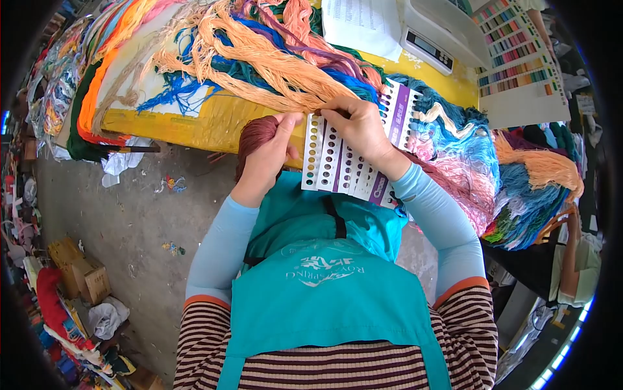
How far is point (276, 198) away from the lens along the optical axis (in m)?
0.508

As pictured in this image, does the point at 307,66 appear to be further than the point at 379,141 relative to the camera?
Yes

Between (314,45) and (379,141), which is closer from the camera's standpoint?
(379,141)

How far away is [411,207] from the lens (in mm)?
298

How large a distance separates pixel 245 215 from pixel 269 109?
0.202m

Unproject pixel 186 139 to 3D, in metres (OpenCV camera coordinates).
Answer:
(-0.233, -0.102, 0.338)

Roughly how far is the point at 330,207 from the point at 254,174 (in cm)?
31.1

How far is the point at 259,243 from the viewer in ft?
1.510

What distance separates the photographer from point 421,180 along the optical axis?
27.1 cm

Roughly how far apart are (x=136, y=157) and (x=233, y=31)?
1054 millimetres

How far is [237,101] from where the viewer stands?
340 mm

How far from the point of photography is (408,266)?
111.2 centimetres

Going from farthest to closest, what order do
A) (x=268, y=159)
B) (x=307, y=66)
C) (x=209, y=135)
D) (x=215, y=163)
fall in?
(x=215, y=163) > (x=209, y=135) > (x=307, y=66) > (x=268, y=159)

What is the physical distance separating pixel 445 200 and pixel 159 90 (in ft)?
1.990

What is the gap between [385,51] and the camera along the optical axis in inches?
13.58

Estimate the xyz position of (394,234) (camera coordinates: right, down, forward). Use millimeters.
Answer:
(242, 116, 489)

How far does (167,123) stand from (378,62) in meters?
0.472

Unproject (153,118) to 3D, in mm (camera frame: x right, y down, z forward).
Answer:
(-336, -161, 329)

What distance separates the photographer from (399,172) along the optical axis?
0.905 ft

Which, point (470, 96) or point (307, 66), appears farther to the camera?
point (470, 96)

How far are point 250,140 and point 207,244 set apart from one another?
0.177 meters

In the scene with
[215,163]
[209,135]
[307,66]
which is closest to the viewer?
[307,66]

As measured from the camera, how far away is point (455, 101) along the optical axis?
362mm
